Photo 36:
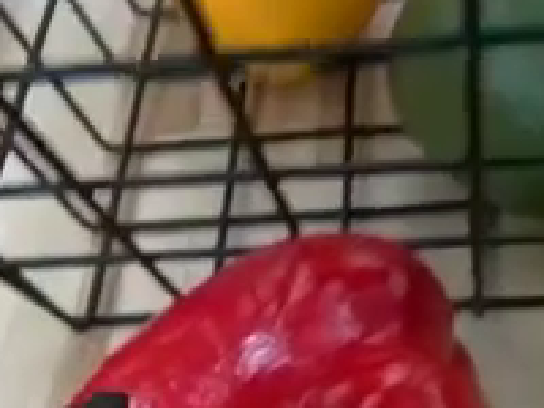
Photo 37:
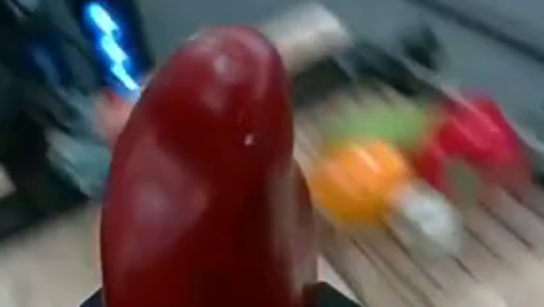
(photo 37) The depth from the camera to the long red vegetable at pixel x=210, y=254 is 7 cm.
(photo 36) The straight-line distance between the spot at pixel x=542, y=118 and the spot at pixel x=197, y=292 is 7 cm.
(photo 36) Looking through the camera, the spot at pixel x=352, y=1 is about 20 cm away.
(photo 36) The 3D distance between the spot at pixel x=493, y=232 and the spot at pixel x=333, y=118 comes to 5 cm.
